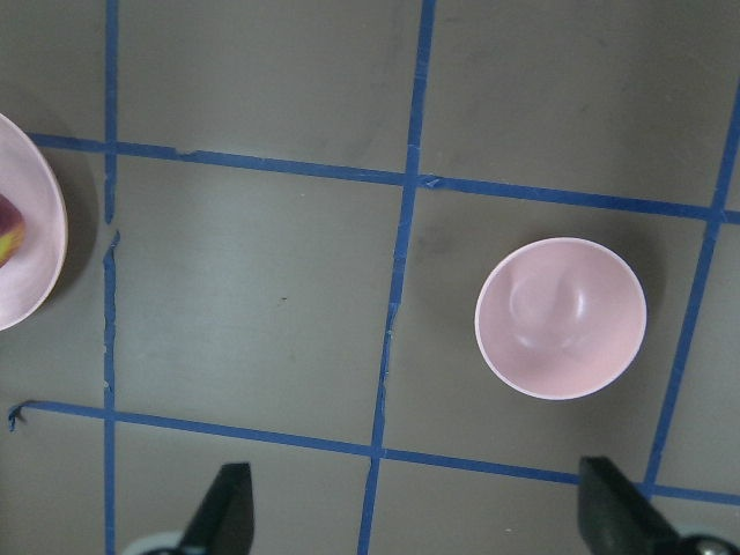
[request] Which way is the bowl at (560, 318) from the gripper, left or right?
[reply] Hmm, right.
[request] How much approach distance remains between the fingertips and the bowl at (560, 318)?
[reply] 27.6 centimeters.
